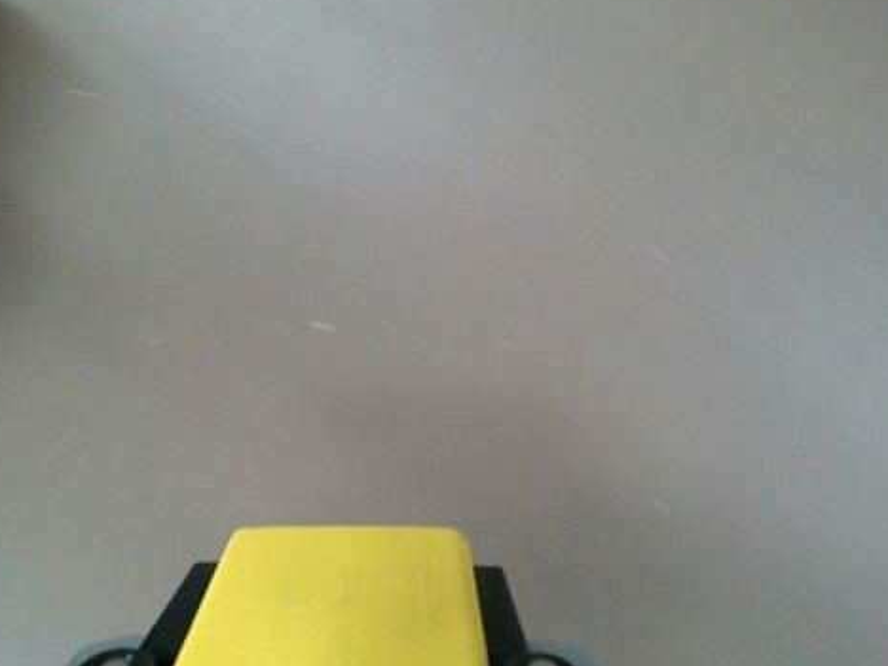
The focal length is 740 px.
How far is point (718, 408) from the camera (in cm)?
41.2
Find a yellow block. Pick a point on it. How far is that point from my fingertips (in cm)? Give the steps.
Where the fingertips would meet: at (353, 606), depth ≈ 16.4 cm
Yellow block: at (331, 642), depth ≈ 12.0 cm
Forward = object depth − fingertip depth = 12.0 − 16.4 = -4.4 cm
Right of the fingertips ≈ -0.1 cm
Down from the fingertips ≈ -1.0 cm
Distance = √(forward² + right² + down²) = √((-4.4)² + (-0.1)² + (-1.0)²) = 4.5 cm
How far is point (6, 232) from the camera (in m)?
0.43
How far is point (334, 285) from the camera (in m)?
0.42
